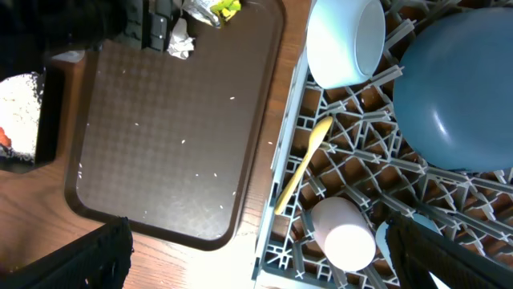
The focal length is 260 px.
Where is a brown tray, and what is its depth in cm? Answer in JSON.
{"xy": [168, 183], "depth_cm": 42.4}
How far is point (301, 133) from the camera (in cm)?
39.5
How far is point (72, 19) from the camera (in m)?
0.24
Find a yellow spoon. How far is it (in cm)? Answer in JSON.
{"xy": [319, 131], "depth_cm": 36.1}
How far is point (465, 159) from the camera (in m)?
0.29
